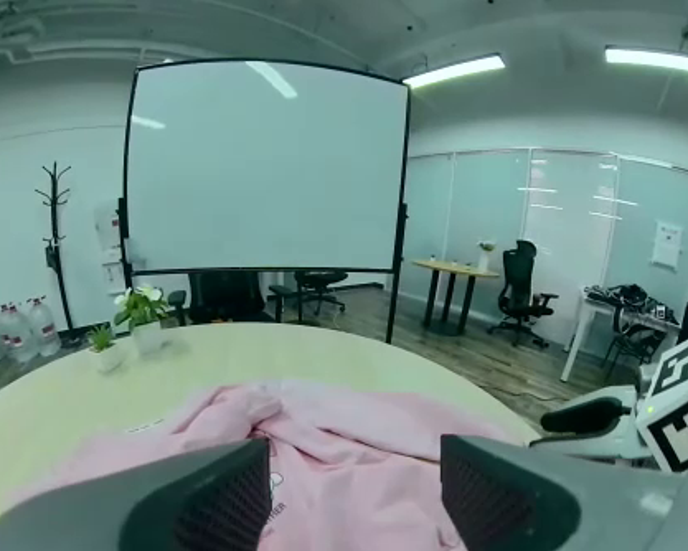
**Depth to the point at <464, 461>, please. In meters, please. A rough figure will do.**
0.06 meters

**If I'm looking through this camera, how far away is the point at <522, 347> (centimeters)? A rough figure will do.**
233 centimeters

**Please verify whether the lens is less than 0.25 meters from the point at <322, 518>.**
yes

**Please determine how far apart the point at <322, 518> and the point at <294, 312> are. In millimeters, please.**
2919 millimeters

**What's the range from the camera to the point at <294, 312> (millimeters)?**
2995 millimeters

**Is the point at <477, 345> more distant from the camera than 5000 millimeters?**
no

